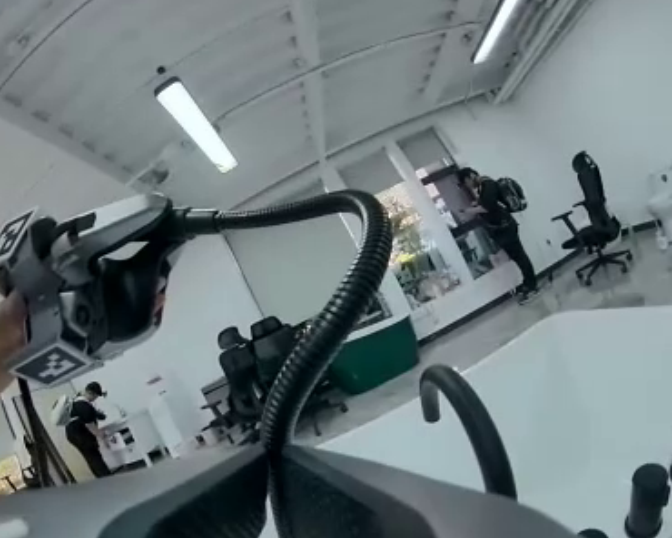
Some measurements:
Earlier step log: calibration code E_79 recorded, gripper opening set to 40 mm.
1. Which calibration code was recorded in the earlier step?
The calibration code recorded was E_79.
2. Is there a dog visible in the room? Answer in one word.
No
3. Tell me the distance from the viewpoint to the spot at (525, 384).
0.78 m
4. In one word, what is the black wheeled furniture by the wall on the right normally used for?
Sitting
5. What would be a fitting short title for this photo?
Tilted view of a bright office
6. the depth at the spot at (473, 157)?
3.68 m
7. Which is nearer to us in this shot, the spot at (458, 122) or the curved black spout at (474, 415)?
the curved black spout at (474, 415)
